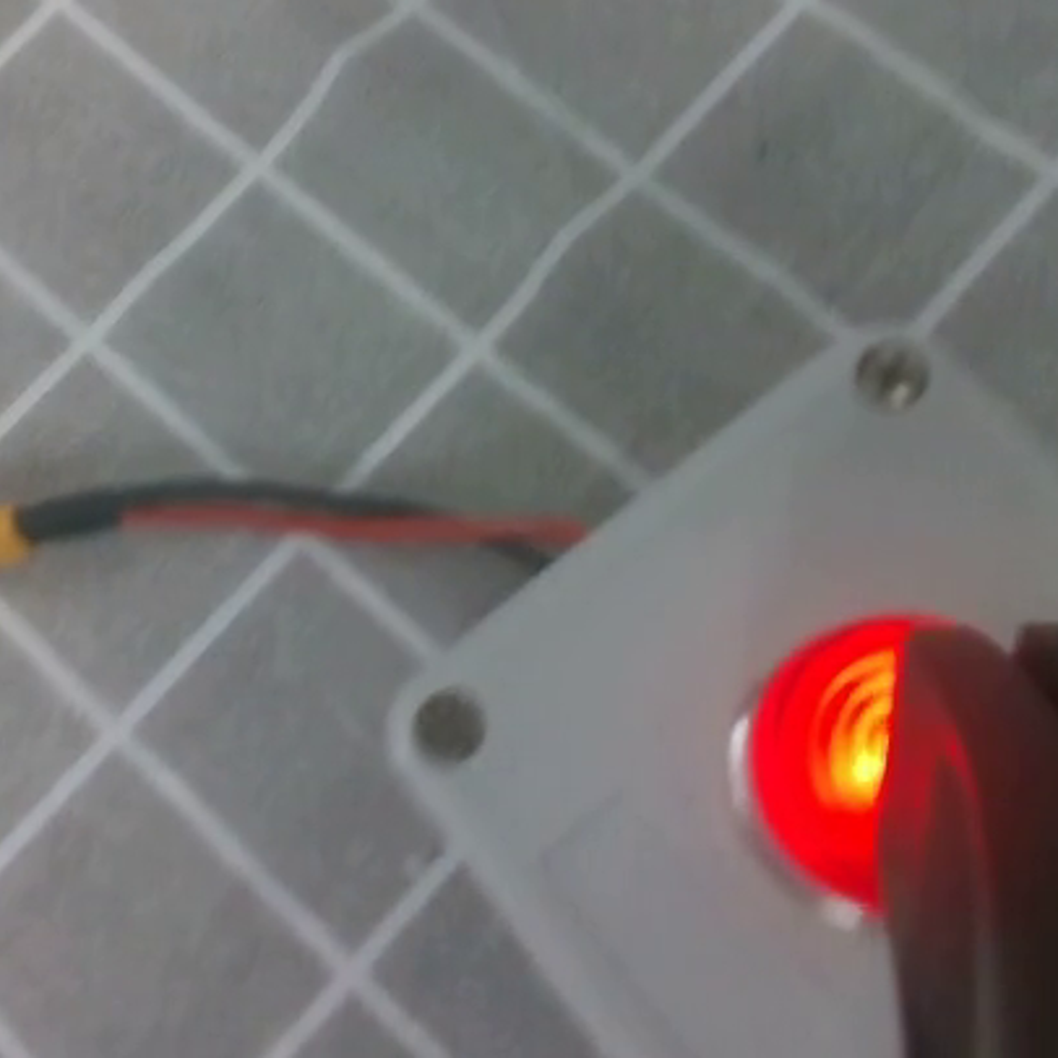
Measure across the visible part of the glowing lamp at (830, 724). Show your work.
Actual size ≈ 2.3 cm
Edge pixels: (793, 868), (858, 621)
Size in the image = √((858 − 793)² + (868 − 621)²) = 255 px
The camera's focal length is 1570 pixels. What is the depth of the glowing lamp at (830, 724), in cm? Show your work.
Distance from the camera = focal length × actual size ÷ size in the image = 1570 × 2.3 ÷ 255 = 14.2 cm
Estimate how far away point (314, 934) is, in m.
0.223
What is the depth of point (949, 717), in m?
0.096
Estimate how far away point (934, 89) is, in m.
0.251
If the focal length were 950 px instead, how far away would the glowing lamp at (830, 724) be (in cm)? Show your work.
Distance from the camera = focal length × actual size ÷ size in the image = 950 × 2.3 ÷ 255 = 8.6 cm
